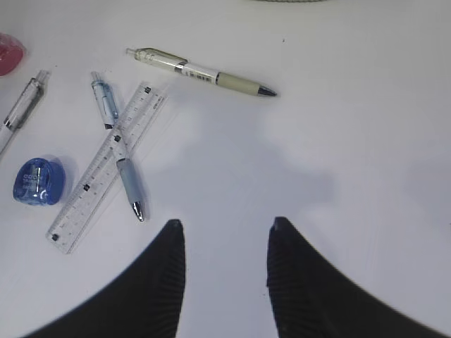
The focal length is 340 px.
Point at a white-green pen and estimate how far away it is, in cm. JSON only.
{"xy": [160, 59], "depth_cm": 31.9}
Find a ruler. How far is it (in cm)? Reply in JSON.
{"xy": [68, 228], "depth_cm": 29.9}
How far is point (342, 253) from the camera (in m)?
0.26
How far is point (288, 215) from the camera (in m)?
0.28
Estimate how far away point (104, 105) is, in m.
0.31
